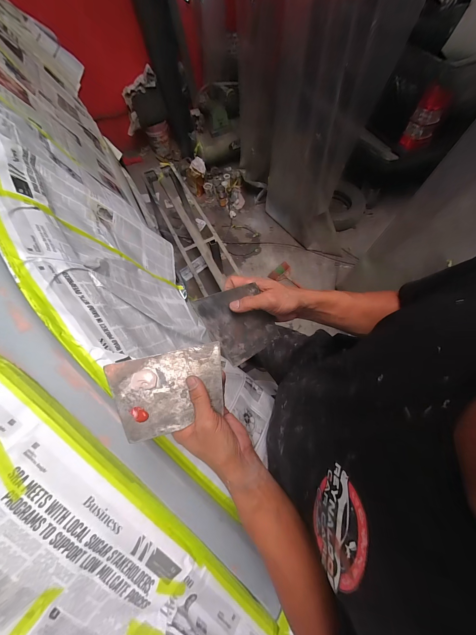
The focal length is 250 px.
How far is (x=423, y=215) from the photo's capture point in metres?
1.756

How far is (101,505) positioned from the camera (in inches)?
13.68

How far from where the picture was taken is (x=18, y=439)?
323 mm

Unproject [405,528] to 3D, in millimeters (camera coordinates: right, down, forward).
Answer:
(110, 139, 161)

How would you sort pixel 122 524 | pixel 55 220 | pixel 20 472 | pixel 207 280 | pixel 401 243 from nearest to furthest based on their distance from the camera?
pixel 20 472, pixel 122 524, pixel 55 220, pixel 401 243, pixel 207 280

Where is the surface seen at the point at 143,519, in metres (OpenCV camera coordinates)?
(-0.141, 0.301, 0.366)

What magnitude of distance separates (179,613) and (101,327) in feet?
1.497

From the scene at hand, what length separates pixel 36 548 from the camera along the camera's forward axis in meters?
0.316

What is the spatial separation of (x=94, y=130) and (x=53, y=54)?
85.1cm

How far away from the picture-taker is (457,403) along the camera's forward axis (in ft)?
0.557

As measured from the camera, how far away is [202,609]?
0.398 m

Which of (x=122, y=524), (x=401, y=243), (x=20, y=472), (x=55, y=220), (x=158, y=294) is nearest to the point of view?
(x=20, y=472)

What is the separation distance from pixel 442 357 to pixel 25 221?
0.622 metres

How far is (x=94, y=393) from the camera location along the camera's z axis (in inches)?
14.04

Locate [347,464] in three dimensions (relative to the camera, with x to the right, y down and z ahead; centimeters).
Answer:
(9.9, 13.3, 22.4)

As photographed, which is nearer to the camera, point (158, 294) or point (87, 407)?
point (87, 407)

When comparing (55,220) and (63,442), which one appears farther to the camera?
(55,220)

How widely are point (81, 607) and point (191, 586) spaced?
0.493 ft

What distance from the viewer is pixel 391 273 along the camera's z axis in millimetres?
1947

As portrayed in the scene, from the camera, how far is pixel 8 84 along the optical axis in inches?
32.75

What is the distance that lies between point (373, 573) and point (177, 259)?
8.913 feet

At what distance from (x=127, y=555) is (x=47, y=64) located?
2353 millimetres

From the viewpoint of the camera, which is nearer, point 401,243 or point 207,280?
point 401,243
